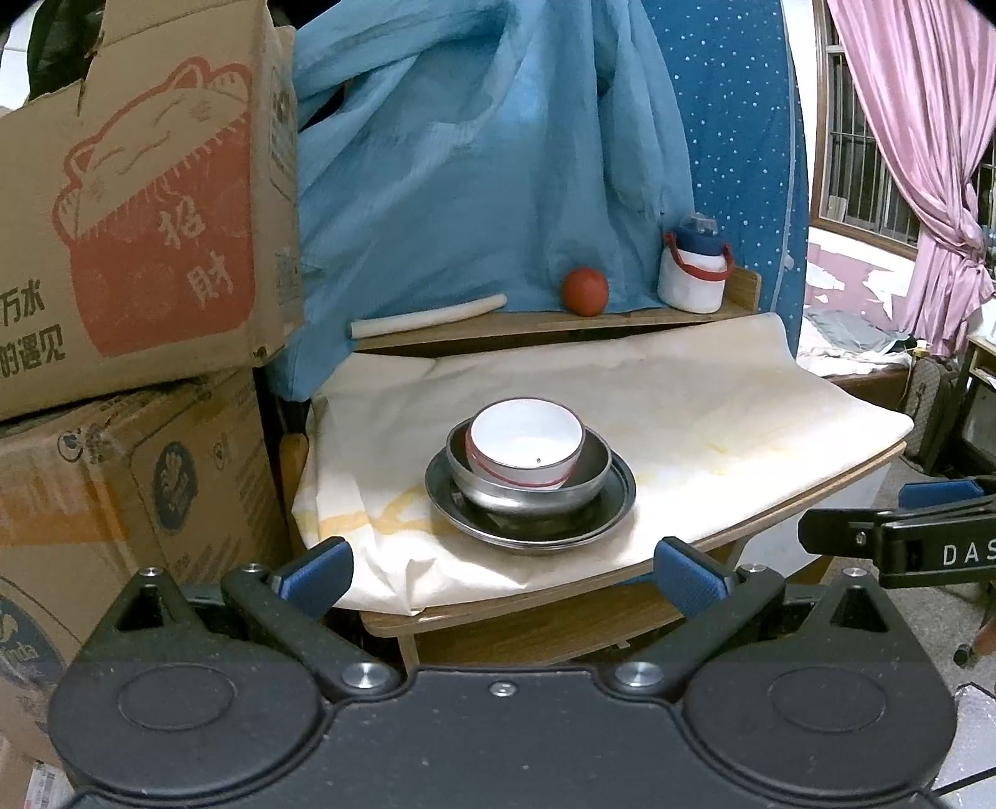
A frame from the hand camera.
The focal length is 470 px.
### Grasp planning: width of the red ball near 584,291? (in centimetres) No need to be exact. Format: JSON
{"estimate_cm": 7}

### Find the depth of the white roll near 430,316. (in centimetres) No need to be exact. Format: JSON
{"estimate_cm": 62}

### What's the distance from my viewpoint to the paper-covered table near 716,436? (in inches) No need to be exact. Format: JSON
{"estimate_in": 20}

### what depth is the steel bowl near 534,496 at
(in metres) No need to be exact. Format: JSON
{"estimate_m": 0.34}

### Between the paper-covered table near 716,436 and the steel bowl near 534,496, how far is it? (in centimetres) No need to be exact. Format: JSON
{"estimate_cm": 29}

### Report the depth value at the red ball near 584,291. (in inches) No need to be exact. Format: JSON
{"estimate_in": 26}

